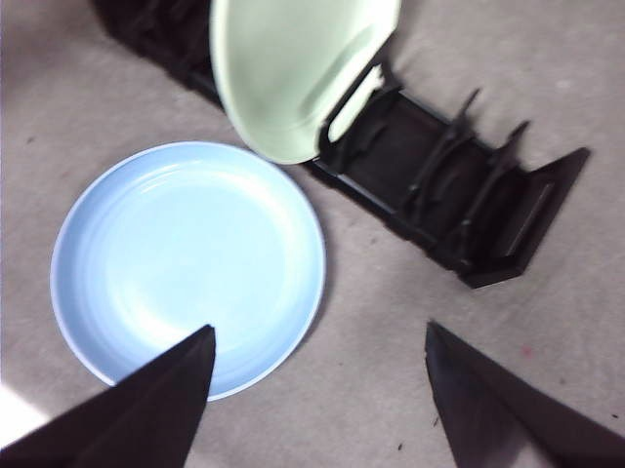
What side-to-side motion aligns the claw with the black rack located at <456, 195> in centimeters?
Right: 12.1 cm.
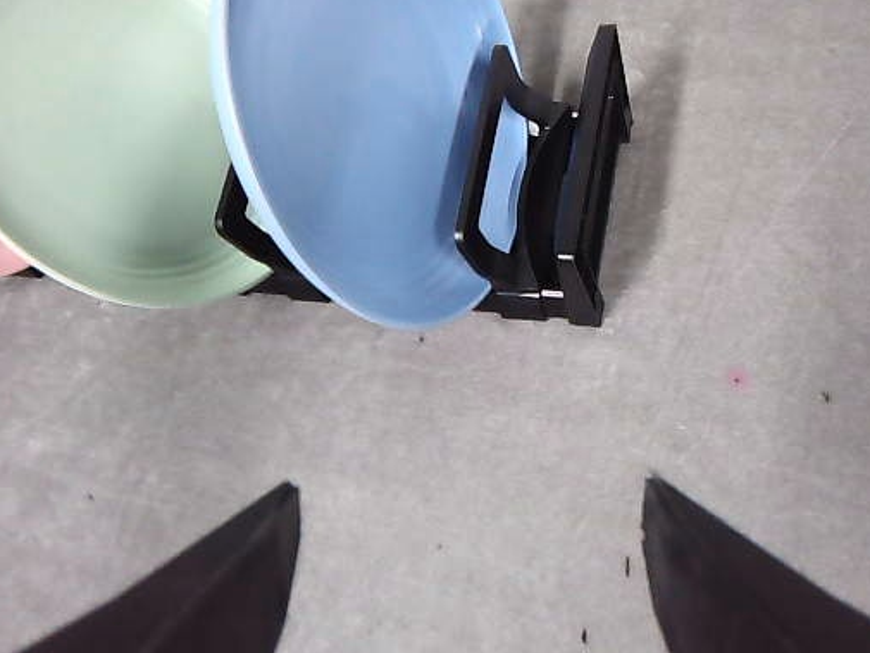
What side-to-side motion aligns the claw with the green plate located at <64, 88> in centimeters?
Left: 19.1 cm.
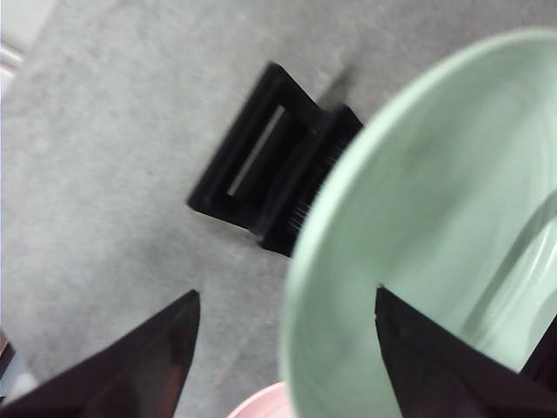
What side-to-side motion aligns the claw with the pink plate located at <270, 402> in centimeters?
Left: 1.1 cm.
